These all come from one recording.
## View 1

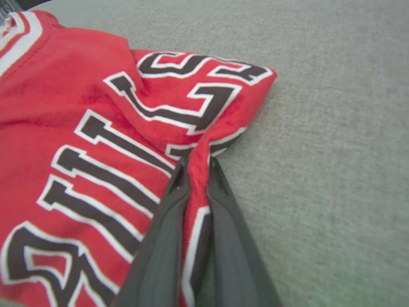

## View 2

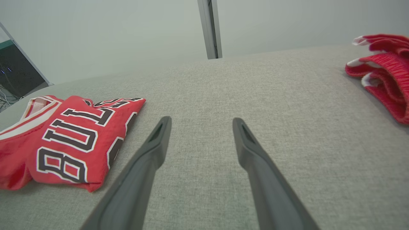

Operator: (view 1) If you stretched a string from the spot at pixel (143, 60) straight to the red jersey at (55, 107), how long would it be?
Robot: About 4.7 cm.
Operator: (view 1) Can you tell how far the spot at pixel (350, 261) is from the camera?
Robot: That's 6.9 cm.
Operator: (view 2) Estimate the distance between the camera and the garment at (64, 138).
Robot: Depth: 16.4 cm.
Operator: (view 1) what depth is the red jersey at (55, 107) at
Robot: Approximately 9.0 cm.
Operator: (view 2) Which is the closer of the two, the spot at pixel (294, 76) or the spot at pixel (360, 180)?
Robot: The spot at pixel (360, 180) is closer.
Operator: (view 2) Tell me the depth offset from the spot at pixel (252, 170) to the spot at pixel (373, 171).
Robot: 4.8 cm farther.
